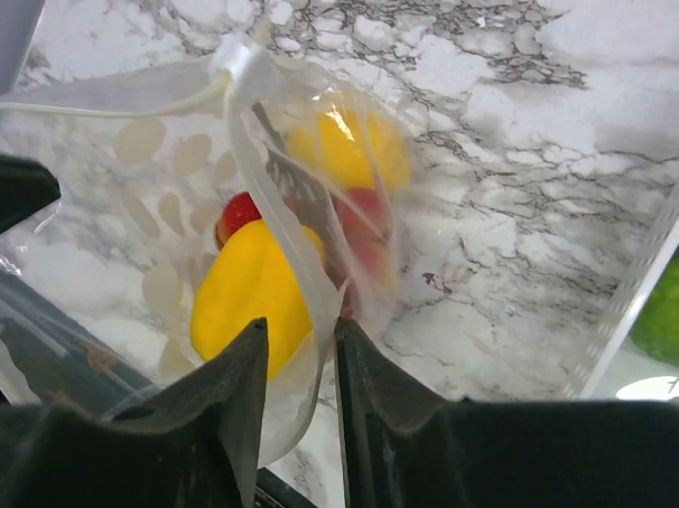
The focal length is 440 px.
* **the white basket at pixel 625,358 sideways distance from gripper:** Right by 205 millimeters
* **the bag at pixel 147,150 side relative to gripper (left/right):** Left
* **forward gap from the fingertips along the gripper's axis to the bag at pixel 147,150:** 288 millimeters
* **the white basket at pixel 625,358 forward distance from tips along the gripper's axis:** 58 millimeters
